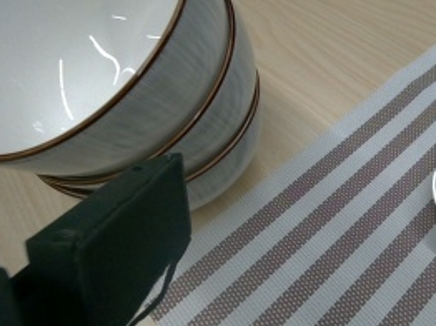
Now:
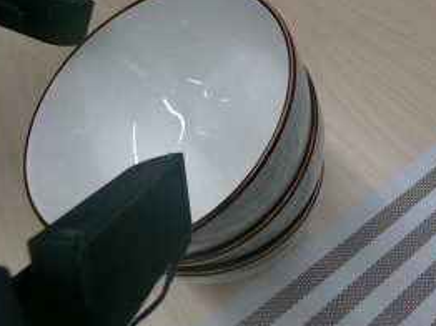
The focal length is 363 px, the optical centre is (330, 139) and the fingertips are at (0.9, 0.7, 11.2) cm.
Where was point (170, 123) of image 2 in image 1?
[102, 66]
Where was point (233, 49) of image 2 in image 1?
out of view
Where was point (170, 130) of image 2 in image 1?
[104, 73]
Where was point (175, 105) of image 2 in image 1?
[103, 46]
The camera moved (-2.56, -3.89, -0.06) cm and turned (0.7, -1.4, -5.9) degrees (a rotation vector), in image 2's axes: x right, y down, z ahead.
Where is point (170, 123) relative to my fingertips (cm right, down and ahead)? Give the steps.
Match in image 1: (102, 66)
Lens distortion: small
Corrected for the turn = (102, 66) rotated by (-0.7, 1.4, 5.9) degrees = (123, 49)
Parallax in y = 49 - 123 = -74 px
Pixels from centre = 49 - 139 = -90 px
Depth = (focal length · move down - pixels from centre · move ahead) / parallax = (363 · (-3.89) - (-90) · (-0.06)) / (-74) = (-1412.07 - 5.4) / (-74) = -1417.47 / (-74) = 19.2 cm
Right of the camera = (x - centre x) · depth / focal length = (170 - 330) · 19.2 / 363 = -8.5 cm
Down from the camera = (y - centre y) · depth / focal length = (123 - 139) · 19.2 / 363 = -0.8 cm
Offset = (right, down, depth) - fingertips = (-8.5, -0.8, 19.2) - (0.9, 0.7, 11.2) = (-9.4, -1.5, 8.0) cm
Between the fingers? no
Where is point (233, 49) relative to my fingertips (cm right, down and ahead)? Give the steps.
Match in image 1: out of view, so can't triangulate
Depth ≈ 17.5 cm
Right of the camera = (x - centre x) · depth / focal length = (233 - 330) · 17.5 / 363 = -4.7 cm
Down from the camera = (y - centre y) · depth / focal length = (49 - 139) · 17.5 / 363 = -4.3 cm
Offset = (right, down, depth) - fingertips = (-4.7, -4.3, 17.5) - (0.9, 0.7, 11.2) = (-5.6, -5.0, 6.3) cm
Between the fingers? no
